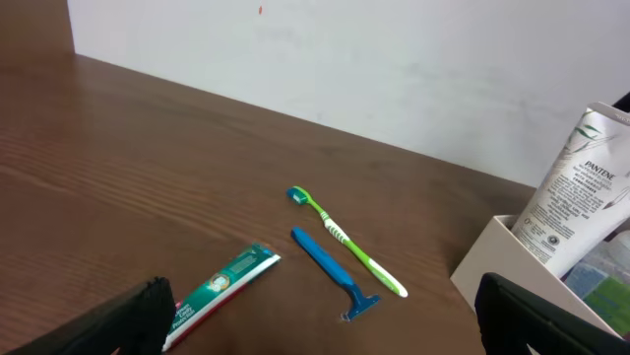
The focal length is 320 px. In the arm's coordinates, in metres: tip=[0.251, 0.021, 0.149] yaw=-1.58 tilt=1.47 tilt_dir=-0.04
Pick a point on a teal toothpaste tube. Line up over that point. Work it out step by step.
Teal toothpaste tube: at (213, 294)
Where the gripper would land: below the picture
Error right in the picture: about -0.045 m
Error up in the picture: about 0.100 m
Picture right, in the arm's axes = (cos(yaw), sin(yaw)) = (cos(-1.58), sin(-1.58)) = (-0.009, -1.000)
Picture up, in the arm's axes = (-sin(yaw), cos(yaw)) = (1.000, -0.009)
Move = error right * picture right + error up * picture up = -0.045 * (-0.009, -1.000) + 0.100 * (1.000, -0.009) = (0.100, 0.044) m
Target = tip + move = (0.251, 0.021) + (0.100, 0.044) = (0.351, 0.065) m
Distance to move = sqrt(0.100^2 + 0.044^2) = 0.109 m
Lined up before the move (within 0.02 m)? 0.109 >= 0.02, so no
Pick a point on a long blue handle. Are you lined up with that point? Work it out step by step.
Long blue handle: at (338, 274)
Where the gripper would land: below the picture
Error right in the picture: about 0.060 m
Error up in the picture: about 0.144 m
Picture right, in the arm's axes = (cos(yaw), sin(yaw)) = (cos(-1.58), sin(-1.58)) = (-0.009, -1.000)
Picture up, in the arm's axes = (-sin(yaw), cos(yaw)) = (1.000, -0.009)
Move = error right * picture right + error up * picture up = 0.060 * (-0.009, -1.000) + 0.144 * (1.000, -0.009) = (0.143, -0.061) m
Target = tip + move = (0.251, 0.021) + (0.143, -0.061) = (0.394, -0.040) m
Distance to move = sqrt(0.143^2 + (-0.061)^2) = 0.155 m
Lined up (within 0.02 m)? 0.155 >= 0.02, so no
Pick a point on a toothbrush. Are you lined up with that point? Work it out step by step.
Toothbrush: at (298, 195)
Where the gripper would land: below the picture
Error right in the picture: about 0.017 m
Error up in the picture: about 0.262 m
Picture right, in the arm's axes = (cos(yaw), sin(yaw)) = (cos(-1.58), sin(-1.58)) = (-0.009, -1.000)
Picture up, in the arm's axes = (-sin(yaw), cos(yaw)) = (1.000, -0.009)
Move = error right * picture right + error up * picture up = 0.017 * (-0.009, -1.000) + 0.262 * (1.000, -0.009) = (0.262, -0.019) m
Target = tip + move = (0.251, 0.021) + (0.262, -0.019) = (0.513, 0.002) m
Distance to move = sqrt(0.262^2 + (-0.019)^2) = 0.263 m
Lined up (within 0.02 m)? 0.263 >= 0.02, so no
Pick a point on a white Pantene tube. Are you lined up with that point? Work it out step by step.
White Pantene tube: at (578, 206)
Where the gripper would land: below the picture
Error right in the picture: about 0.224 m
Error up in the picture: about 0.143 m
Picture right, in the arm's axes = (cos(yaw), sin(yaw)) = (cos(-1.58), sin(-1.58)) = (-0.009, -1.000)
Picture up, in the arm's axes = (-sin(yaw), cos(yaw)) = (1.000, -0.009)
Move = error right * picture right + error up * picture up = 0.224 * (-0.009, -1.000) + 0.143 * (1.000, -0.009) = (0.141, -0.225) m
Target = tip + move = (0.251, 0.021) + (0.141, -0.225) = (0.392, -0.204) m
Distance to move = sqrt(0.141^2 + (-0.225)^2) = 0.266 m
Lined up (within 0.02 m)? 0.266 >= 0.02, so no
